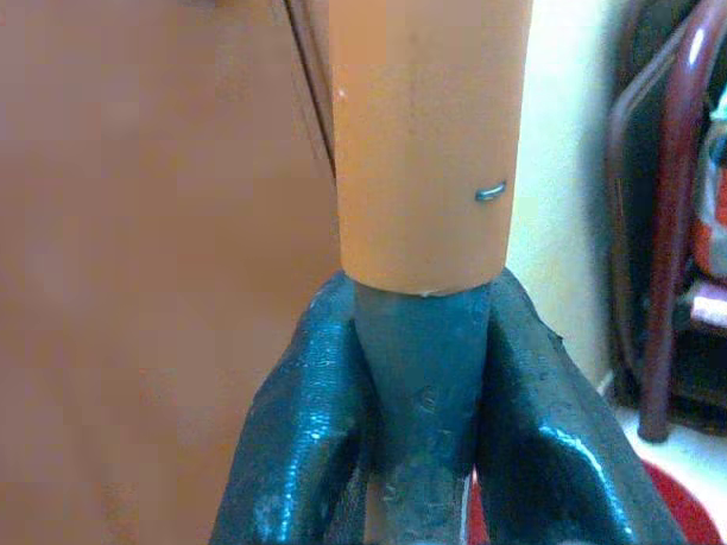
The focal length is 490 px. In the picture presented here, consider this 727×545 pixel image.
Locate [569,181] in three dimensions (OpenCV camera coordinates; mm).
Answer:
(310, -137, 723)

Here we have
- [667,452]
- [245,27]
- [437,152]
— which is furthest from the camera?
[667,452]

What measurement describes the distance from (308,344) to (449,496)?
33 mm

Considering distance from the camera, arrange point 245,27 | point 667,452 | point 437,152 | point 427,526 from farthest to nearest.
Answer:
point 667,452
point 245,27
point 427,526
point 437,152

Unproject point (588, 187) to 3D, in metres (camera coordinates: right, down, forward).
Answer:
(0.361, -0.137, 0.770)

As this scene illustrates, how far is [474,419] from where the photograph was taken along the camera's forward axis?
0.071 m

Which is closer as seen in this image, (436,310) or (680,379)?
(436,310)

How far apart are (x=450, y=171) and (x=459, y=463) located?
0.144 ft

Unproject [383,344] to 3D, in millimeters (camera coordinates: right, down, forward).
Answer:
(3, 10, 64)

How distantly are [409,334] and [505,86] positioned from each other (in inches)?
1.25

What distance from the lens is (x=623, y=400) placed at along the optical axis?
96.2 cm

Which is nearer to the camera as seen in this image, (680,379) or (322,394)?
(322,394)

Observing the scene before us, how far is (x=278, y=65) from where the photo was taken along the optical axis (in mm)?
351

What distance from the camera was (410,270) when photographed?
0.059 metres

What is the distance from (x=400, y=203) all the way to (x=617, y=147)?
75.2cm

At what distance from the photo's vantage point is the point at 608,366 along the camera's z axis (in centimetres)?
96.0

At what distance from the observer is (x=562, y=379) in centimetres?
6.2

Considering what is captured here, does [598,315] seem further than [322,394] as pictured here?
Yes

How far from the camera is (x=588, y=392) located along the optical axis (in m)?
0.063

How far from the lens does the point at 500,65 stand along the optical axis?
0.054 metres

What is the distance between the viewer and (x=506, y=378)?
65 millimetres
